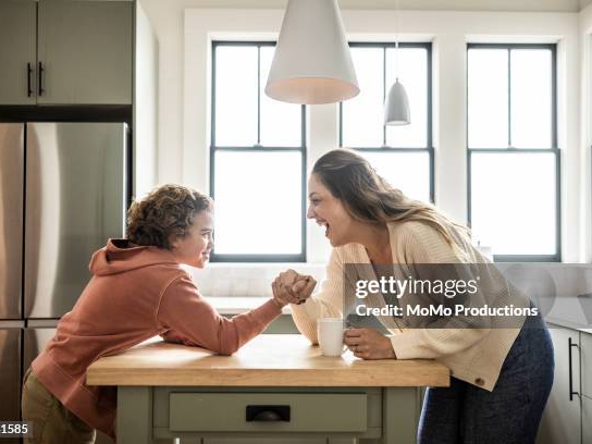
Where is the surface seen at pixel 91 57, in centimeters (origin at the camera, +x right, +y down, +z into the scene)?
(-114, -92, 338)

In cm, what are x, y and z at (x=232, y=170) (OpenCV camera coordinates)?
(-44, -35, 416)

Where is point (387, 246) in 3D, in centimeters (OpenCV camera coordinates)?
(28, 8, 188)

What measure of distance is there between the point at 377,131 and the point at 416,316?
2598 mm

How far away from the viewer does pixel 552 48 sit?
4.28 meters

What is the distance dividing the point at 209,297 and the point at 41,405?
2.31m

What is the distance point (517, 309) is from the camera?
175 centimetres

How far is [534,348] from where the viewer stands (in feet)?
5.57

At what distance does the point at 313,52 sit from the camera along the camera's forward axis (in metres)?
1.77

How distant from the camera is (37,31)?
339 cm

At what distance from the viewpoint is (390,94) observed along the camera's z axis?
11.5 ft

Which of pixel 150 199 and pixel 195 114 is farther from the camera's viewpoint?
pixel 195 114

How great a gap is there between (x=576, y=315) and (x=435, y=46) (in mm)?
2031

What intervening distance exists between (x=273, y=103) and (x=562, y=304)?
7.28 feet

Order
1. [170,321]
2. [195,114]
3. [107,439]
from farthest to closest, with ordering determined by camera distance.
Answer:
1. [195,114]
2. [107,439]
3. [170,321]

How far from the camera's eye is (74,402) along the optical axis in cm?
157

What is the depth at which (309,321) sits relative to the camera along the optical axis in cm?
184

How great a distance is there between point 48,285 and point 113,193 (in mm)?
601

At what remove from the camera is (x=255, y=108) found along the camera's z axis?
420 cm

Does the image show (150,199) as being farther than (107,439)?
No

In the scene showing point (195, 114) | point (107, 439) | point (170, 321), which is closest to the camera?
point (170, 321)

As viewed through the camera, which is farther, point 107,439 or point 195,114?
point 195,114

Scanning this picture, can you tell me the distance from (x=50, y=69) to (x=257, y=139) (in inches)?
55.1
